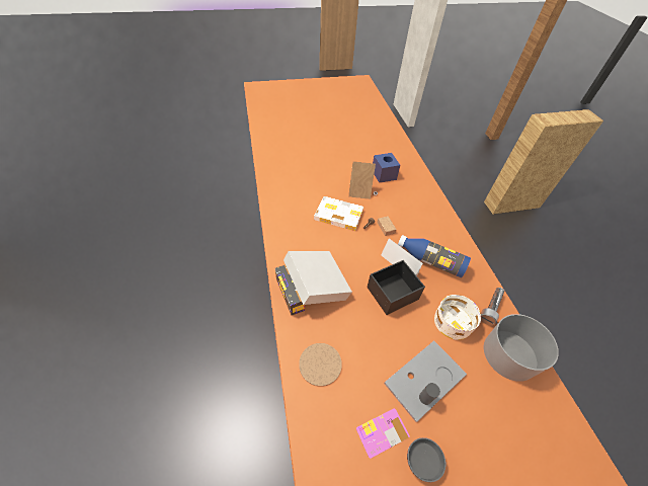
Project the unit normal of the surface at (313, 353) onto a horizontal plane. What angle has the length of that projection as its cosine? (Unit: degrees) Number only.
90
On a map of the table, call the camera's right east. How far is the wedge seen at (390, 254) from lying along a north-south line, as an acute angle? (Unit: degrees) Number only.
46
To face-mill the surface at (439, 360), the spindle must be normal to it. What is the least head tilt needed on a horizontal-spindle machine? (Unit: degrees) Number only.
90
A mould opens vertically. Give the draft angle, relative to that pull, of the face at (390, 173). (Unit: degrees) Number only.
0
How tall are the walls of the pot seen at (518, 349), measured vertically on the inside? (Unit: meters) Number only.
0.071
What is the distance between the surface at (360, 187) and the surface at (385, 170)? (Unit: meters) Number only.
0.101
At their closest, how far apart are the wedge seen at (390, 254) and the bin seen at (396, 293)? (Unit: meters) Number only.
0.010
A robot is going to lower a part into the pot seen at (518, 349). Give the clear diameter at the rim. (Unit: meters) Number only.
0.113
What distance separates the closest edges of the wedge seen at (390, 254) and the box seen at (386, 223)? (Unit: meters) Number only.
0.056
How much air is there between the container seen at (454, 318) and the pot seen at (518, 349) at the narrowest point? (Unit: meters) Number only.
0.029
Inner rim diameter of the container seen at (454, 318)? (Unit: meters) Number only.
0.086
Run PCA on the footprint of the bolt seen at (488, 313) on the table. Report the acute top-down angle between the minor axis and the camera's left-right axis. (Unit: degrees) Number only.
32
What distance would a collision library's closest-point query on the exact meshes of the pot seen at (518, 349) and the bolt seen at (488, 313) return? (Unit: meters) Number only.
0.009
